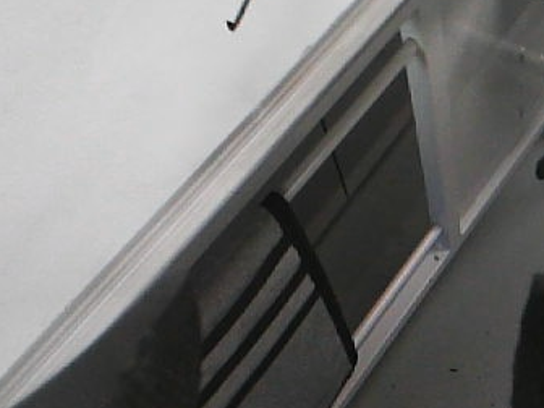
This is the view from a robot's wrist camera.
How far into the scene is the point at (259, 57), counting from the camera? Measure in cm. 34.4 cm
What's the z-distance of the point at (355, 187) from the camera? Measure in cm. 117.6 cm
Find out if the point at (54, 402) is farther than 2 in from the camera yes
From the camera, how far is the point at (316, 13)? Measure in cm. 35.4 cm
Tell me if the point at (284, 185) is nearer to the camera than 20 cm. no
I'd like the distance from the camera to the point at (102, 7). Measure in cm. 30.7 cm
